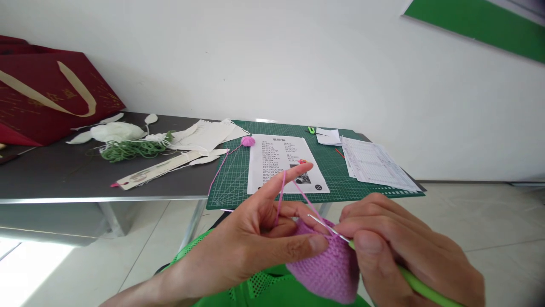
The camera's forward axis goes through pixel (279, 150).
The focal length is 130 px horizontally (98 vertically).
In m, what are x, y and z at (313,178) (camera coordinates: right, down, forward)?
(0.095, 0.103, 0.375)

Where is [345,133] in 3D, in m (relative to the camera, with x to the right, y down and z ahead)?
(0.313, -0.113, 0.637)

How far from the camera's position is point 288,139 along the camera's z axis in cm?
51.5

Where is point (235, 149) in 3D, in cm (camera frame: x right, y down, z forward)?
(-13.5, -0.8, 41.6)

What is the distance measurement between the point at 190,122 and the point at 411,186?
788mm

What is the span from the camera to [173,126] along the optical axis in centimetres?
45.0

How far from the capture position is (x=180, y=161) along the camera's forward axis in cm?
33.9

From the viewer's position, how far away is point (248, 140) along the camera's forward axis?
41.2 centimetres

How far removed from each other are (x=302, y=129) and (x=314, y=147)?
0.155 m

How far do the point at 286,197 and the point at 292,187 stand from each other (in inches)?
1.54

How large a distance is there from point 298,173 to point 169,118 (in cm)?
56.3

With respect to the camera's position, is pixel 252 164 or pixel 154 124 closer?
pixel 252 164

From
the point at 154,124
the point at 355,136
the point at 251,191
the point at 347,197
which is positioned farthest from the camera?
the point at 355,136

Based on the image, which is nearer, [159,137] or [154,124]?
[159,137]

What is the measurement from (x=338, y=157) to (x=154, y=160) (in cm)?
54.5

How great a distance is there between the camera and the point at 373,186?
392 millimetres

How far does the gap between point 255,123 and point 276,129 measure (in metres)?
0.095

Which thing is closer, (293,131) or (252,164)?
(252,164)

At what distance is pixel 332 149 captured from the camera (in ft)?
1.699

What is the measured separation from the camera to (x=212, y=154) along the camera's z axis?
0.370 m

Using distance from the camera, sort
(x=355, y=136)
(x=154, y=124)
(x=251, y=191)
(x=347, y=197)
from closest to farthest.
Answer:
(x=251, y=191) < (x=347, y=197) < (x=154, y=124) < (x=355, y=136)

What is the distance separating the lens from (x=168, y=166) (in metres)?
0.322

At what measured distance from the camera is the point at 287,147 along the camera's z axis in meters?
0.472
